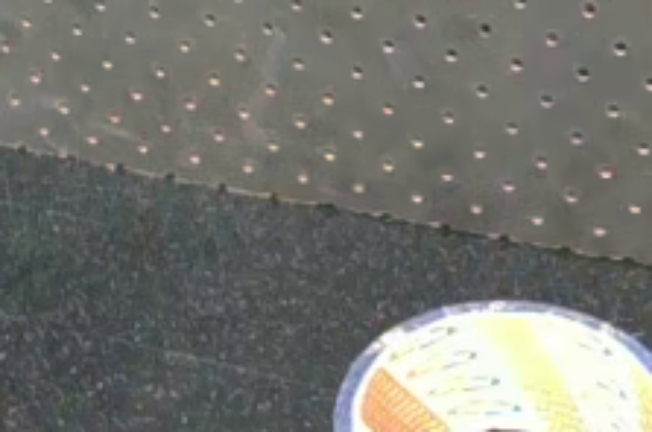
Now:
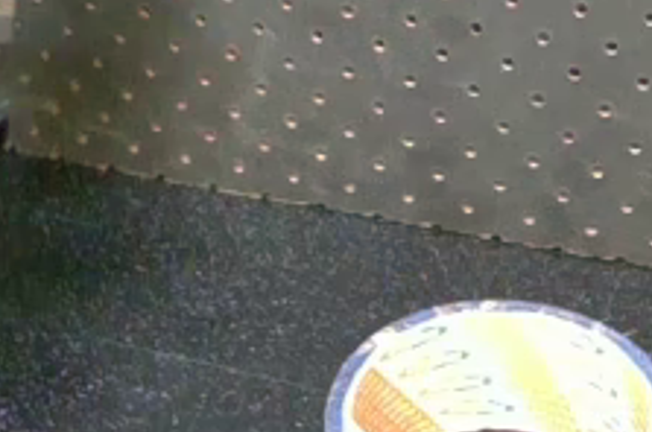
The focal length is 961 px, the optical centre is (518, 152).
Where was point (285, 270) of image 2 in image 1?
[293, 269]
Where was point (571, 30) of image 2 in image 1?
[580, 31]
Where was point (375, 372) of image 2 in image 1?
[384, 372]
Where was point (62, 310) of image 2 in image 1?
[72, 309]
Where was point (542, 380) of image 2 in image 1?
[551, 380]
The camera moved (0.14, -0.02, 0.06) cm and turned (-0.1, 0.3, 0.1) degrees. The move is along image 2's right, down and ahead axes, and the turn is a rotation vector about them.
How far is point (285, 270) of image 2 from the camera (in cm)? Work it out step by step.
Match in image 1: (293, 269)
Lens distortion: small
Corrected for the turn = (293, 269) rotated by (0.1, -0.3, -0.1) degrees = (288, 268)
Parallax in x = 288 − 285 = 3 px, too small to triangulate
Estimated depth ≈ 38.0 cm
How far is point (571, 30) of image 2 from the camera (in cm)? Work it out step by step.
Match in image 1: (580, 31)
Lens distortion: small
Corrected for the turn = (580, 31) rotated by (0.1, -0.3, -0.1) degrees = (575, 29)
Parallax in x = 575 − 571 = 4 px, too small to triangulate
Estimated depth ≈ 35.5 cm
